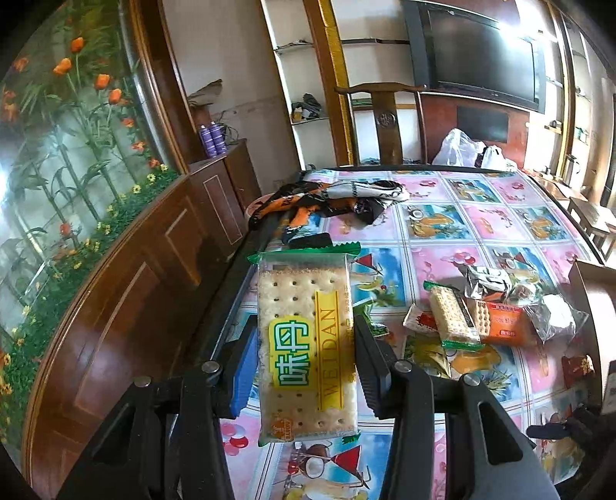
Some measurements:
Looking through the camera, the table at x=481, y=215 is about 0.40 metres away.
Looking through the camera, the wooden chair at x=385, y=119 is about 0.97 metres away.
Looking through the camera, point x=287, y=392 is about 0.09 metres away.
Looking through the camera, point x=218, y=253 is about 1.43 metres away.
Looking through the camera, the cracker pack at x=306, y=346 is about 0.10 metres away.
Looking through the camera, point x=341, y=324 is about 0.10 metres away.
